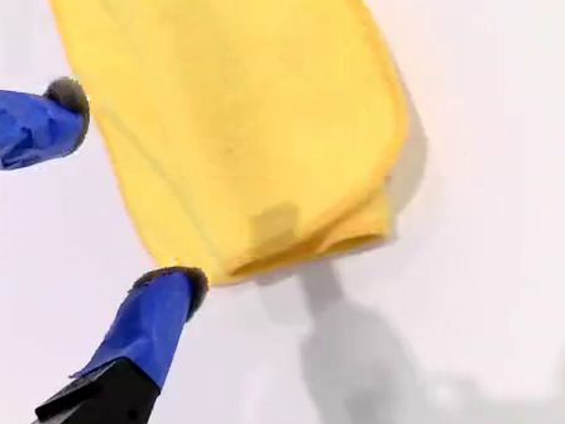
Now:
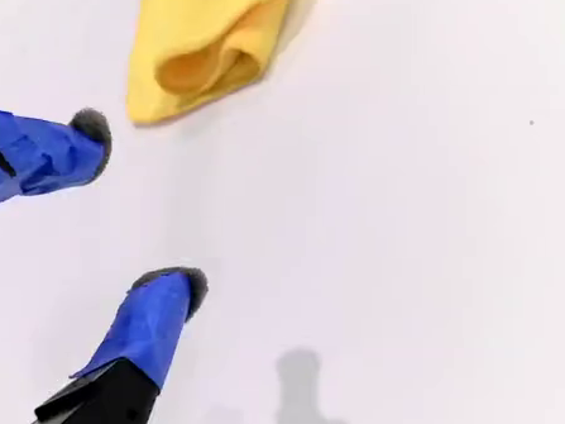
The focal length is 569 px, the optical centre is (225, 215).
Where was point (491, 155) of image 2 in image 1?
out of view
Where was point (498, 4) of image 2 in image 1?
out of view
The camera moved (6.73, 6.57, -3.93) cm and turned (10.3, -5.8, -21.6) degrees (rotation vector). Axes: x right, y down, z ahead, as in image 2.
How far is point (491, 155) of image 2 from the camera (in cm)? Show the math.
Match in image 1: out of view, so can't triangulate
Depth by eye: about 16.2 cm
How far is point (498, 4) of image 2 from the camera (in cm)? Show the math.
Match in image 1: out of view, so can't triangulate
Depth by eye: about 17.1 cm
